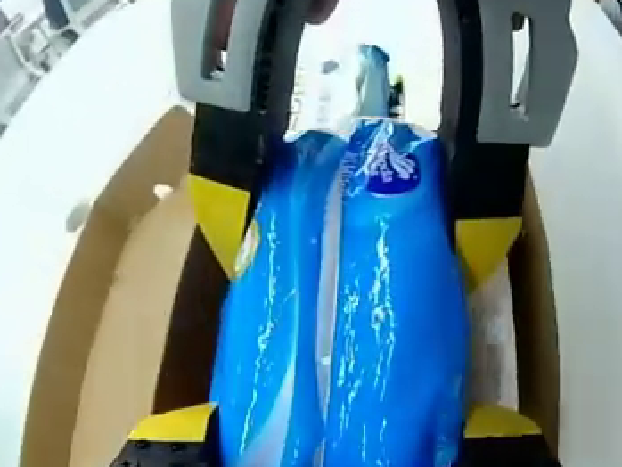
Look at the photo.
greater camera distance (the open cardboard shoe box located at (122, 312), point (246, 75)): open cardboard shoe box located at (122, 312)
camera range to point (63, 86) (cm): 64
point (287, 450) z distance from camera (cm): 8
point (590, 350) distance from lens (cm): 17
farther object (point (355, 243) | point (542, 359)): point (542, 359)
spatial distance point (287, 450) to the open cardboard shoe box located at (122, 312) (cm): 21
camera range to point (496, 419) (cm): 8
